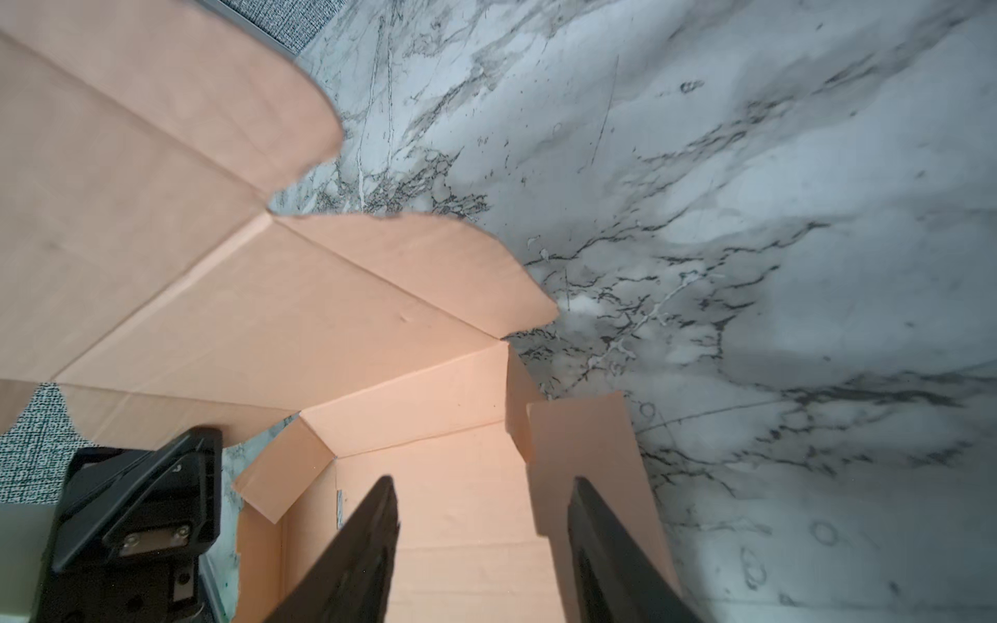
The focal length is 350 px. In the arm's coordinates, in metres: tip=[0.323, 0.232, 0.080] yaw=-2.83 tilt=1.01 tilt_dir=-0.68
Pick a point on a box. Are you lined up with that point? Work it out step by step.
Box: at (192, 310)
Where the gripper would land if it went straight down: (518, 494)
Offset right in the image ≈ -0.057 m
Offset up in the image ≈ 0.047 m
Image right, in the arm's axes = (cos(yaw), sin(yaw)) = (cos(-2.83), sin(-2.83)) = (-0.952, -0.307)
Image up, in the arm's axes = (-sin(yaw), cos(yaw)) = (0.307, -0.952)
Move = offset right · image right + offset up · image up = -0.057 · (-0.952, -0.307) + 0.047 · (0.307, -0.952) = (0.069, -0.027) m
Target = tip + move = (0.323, 0.232) + (0.069, -0.027) = (0.392, 0.205) m
Distance to move = √(0.069² + (-0.027)²) = 0.074 m
Lined up (within 0.02 m)? 0.074 ≥ 0.02, so no
